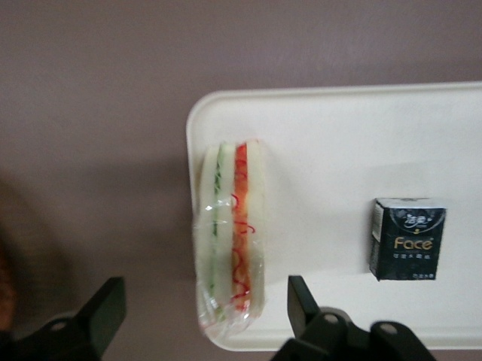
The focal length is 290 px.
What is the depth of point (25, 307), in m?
0.32
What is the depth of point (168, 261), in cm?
30.1
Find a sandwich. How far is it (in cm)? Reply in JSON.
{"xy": [230, 237], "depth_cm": 20.8}
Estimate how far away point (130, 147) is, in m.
0.27
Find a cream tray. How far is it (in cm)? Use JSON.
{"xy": [339, 144], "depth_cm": 26.3}
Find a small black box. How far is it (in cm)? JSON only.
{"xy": [407, 238], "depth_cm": 25.5}
